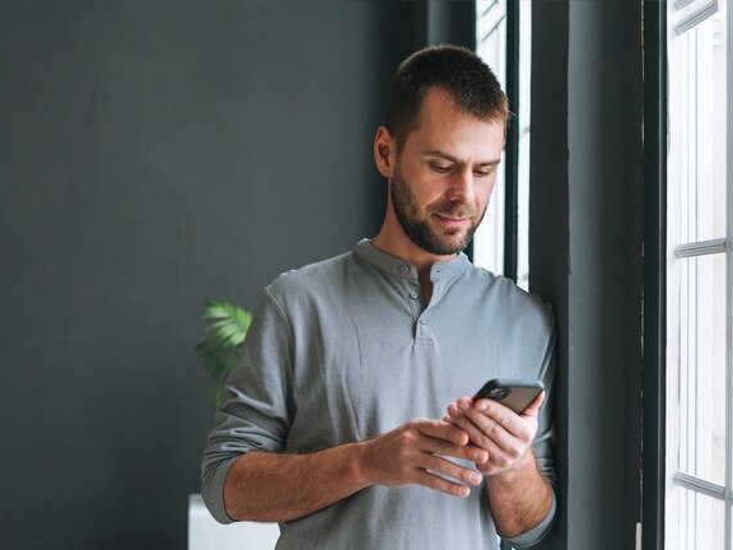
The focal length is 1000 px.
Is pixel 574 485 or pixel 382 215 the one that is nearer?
pixel 574 485

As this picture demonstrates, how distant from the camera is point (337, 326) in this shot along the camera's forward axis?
1.73m

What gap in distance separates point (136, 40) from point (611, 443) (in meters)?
3.16

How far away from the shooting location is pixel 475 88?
1684 mm

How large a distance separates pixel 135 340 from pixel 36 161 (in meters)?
0.86

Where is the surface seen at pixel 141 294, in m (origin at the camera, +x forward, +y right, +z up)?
(4.23, -0.95, -0.08)

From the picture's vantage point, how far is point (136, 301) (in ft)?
13.9

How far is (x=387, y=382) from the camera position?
1670 millimetres

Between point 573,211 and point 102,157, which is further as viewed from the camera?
point 102,157

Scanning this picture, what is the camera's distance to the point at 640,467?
1.75 meters

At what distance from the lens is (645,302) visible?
1.76 metres

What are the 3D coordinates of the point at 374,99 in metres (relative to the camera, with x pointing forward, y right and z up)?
(4.41, 0.04, 0.77)

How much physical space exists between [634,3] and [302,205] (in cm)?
261

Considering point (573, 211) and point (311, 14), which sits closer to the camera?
point (573, 211)

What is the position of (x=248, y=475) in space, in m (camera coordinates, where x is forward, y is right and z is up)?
(1.62, -0.19, -0.33)

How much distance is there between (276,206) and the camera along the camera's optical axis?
431 cm

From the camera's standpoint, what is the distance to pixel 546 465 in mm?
1771

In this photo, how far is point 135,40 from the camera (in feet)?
14.0

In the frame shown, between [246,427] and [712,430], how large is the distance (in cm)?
77

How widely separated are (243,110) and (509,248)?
187 cm

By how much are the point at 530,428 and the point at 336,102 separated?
3115 millimetres
